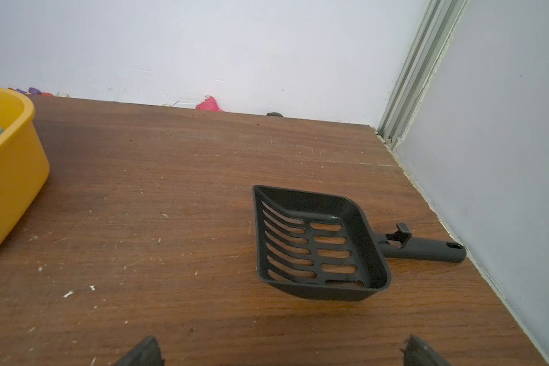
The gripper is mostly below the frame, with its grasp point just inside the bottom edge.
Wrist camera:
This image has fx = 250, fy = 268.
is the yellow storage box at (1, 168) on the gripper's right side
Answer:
No.
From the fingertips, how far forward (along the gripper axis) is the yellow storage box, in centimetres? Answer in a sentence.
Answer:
Measured along the approach axis, the fingertips are short of the yellow storage box by 11.0 cm.
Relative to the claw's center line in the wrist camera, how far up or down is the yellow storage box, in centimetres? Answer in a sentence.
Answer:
In the end effector frame, the vertical misalignment between the approach axis and the yellow storage box is 3.4 cm up.
